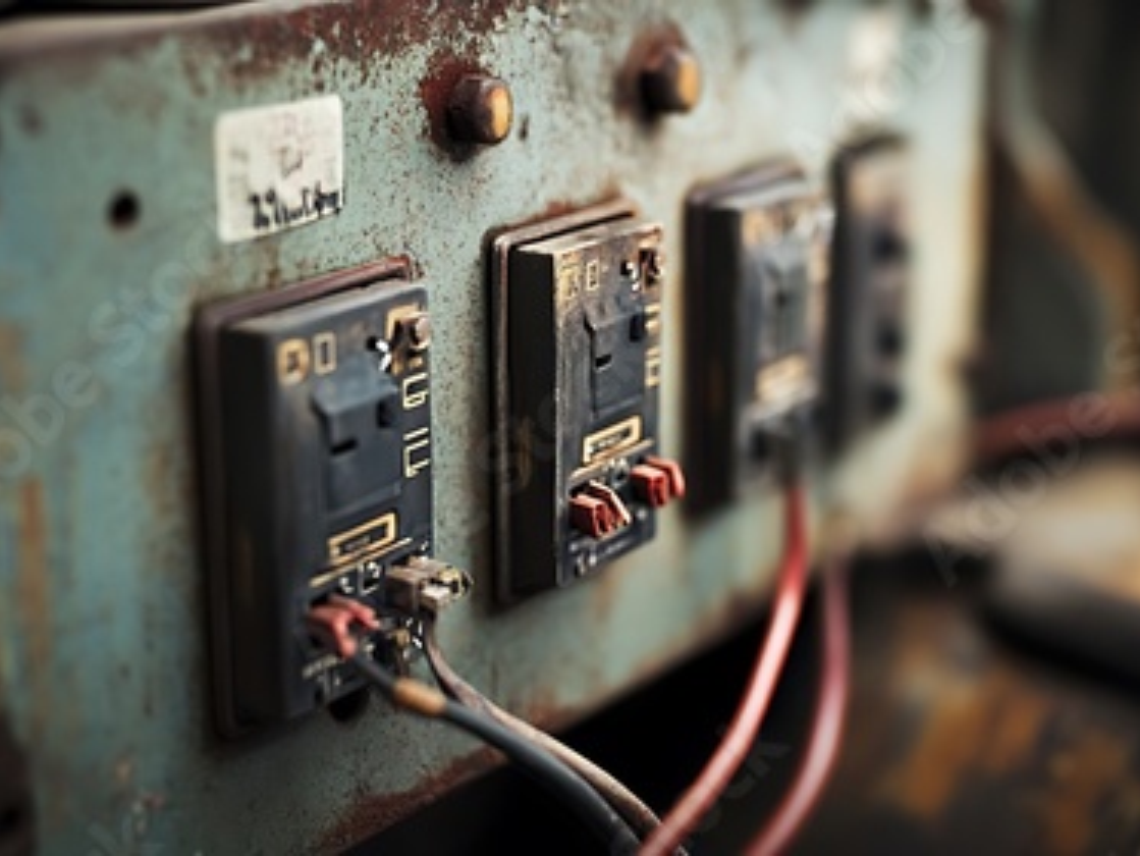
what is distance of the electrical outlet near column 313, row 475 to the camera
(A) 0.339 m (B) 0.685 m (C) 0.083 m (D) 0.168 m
B
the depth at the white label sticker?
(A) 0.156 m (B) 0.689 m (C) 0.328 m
B
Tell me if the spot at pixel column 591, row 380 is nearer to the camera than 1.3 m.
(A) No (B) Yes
B
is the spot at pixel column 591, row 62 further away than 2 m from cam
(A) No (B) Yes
A
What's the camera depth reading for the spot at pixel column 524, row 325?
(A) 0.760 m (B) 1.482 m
A
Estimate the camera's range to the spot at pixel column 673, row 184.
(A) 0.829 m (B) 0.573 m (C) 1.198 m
A
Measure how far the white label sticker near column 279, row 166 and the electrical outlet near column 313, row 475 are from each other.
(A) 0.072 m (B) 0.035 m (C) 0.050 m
A
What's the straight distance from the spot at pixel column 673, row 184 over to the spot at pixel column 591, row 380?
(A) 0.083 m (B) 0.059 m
A
